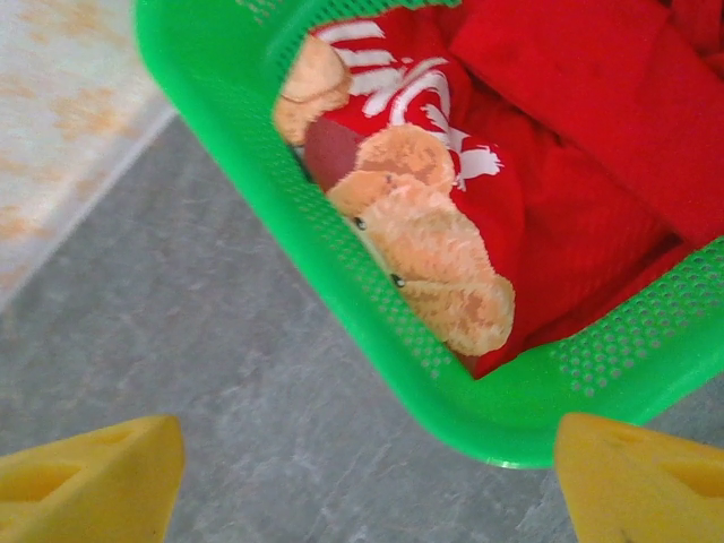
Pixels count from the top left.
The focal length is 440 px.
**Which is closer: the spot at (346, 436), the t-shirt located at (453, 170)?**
the t-shirt located at (453, 170)

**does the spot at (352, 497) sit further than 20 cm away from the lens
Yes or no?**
yes

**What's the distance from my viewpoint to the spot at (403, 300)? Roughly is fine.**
25 cm

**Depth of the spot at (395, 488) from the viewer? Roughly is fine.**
32 cm

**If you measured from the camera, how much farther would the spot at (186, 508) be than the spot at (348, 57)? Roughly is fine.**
14 cm

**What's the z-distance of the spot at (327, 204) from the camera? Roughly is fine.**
28 cm

